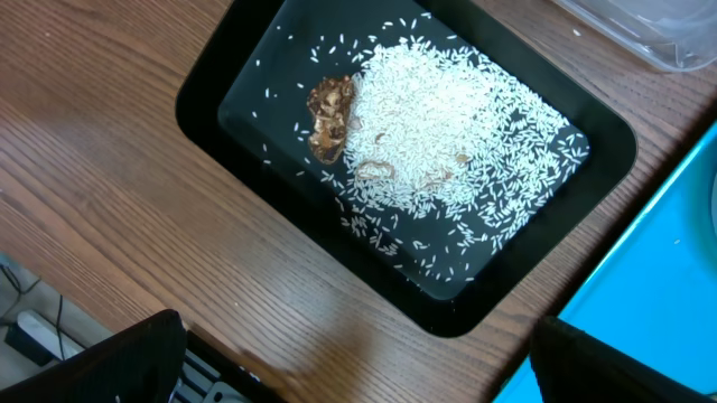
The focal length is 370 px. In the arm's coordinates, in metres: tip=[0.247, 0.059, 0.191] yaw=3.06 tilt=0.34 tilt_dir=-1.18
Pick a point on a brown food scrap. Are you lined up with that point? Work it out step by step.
Brown food scrap: at (332, 94)
Spot straight below the gripper: (398, 209)
Gap right in the picture ~ -0.047 m
Gap up in the picture ~ 0.084 m
Picture right, in the arm's axes = (cos(yaw), sin(yaw)) = (cos(3.06), sin(3.06)) = (-0.997, 0.082)
Picture up, in the arm's axes = (-sin(yaw), cos(yaw)) = (-0.082, -0.997)
Move = gap right * picture right + gap up * picture up = -0.047 * (-0.997, 0.082) + 0.084 * (-0.082, -0.997) = (0.040, -0.088) m
New position = tip + move = (0.247, 0.059) + (0.040, -0.088) = (0.287, -0.029) m
Distance to move = sqrt(0.040**2 + (-0.088)**2) = 0.097 m
Lined up (within 0.02 m)? 0.097 >= 0.02, so no
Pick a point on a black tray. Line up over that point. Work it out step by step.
Black tray: at (446, 307)
Spot straight below the gripper: (398, 209)
Gap right in the picture ~ 0.039 m
Gap up in the picture ~ -0.077 m
Picture right, in the arm's axes = (cos(yaw), sin(yaw)) = (cos(3.06), sin(3.06)) = (-0.997, 0.082)
Picture up, in the arm's axes = (-sin(yaw), cos(yaw)) = (-0.082, -0.997)
Move = gap right * picture right + gap up * picture up = 0.039 * (-0.997, 0.082) + (-0.077) * (-0.082, -0.997) = (-0.033, 0.080) m
New position = tip + move = (0.247, 0.059) + (-0.033, 0.080) = (0.214, 0.139) m
Distance to move = sqrt((-0.033)**2 + 0.080**2) = 0.087 m
Already lined up (within 0.02 m)? 0.087 >= 0.02, so no
